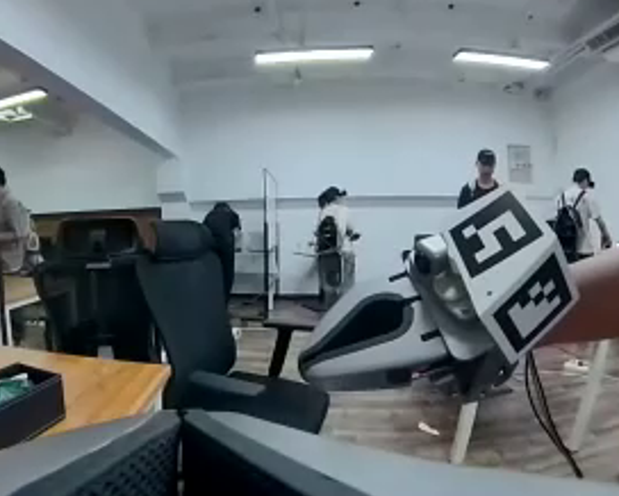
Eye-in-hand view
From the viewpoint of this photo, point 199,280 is 1.38 meters away.
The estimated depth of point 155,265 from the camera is 1.18 meters.
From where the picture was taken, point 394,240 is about 4.74 meters away.
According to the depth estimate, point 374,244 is 4.72 meters from the camera.
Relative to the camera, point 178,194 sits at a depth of 4.43 meters.
